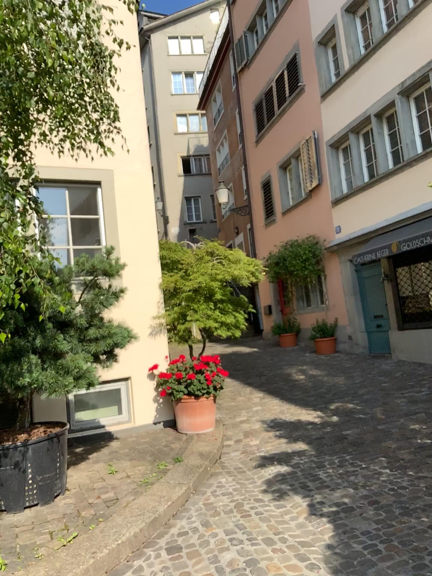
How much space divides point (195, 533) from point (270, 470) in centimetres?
116

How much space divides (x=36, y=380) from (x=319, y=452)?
2.58 metres

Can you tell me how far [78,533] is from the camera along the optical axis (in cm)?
303

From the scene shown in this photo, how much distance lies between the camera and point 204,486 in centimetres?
386

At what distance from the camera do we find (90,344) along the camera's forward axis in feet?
12.2

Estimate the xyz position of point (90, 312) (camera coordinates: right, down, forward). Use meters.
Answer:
(-0.98, 0.20, 3.74)

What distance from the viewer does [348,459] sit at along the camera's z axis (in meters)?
4.19

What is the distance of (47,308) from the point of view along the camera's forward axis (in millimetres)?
3520

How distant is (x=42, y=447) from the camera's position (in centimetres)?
356

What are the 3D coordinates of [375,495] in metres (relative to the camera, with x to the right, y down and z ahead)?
(1.13, 1.48, 3.43)

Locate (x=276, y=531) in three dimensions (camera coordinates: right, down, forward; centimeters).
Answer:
(38, 155, 305)

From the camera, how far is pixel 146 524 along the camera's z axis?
323cm

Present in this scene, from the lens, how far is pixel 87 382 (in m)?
3.76

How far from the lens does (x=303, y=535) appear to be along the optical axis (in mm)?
2973
